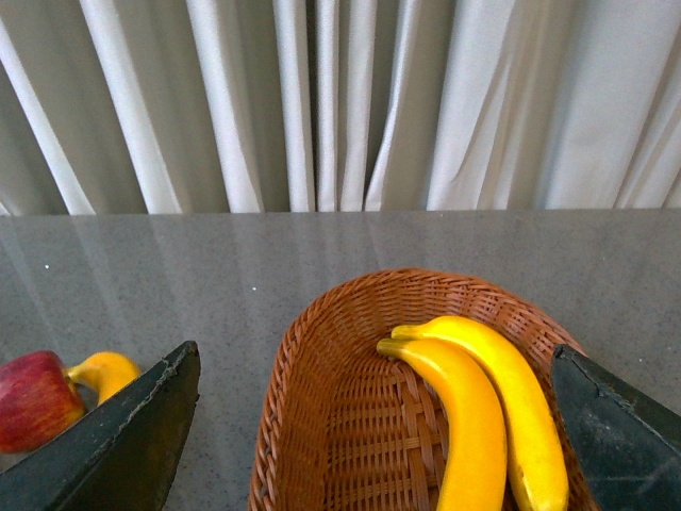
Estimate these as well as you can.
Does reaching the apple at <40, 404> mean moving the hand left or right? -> Left.
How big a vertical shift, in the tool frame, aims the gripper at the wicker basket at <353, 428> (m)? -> Down 0.211m.
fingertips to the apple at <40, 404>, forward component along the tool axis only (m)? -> 0.139m.
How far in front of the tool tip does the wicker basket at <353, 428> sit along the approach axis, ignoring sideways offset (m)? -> 0.146m.
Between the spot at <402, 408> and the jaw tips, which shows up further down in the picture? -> The spot at <402, 408>.
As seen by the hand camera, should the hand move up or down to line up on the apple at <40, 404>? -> Down.
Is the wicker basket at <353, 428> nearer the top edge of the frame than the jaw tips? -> No.
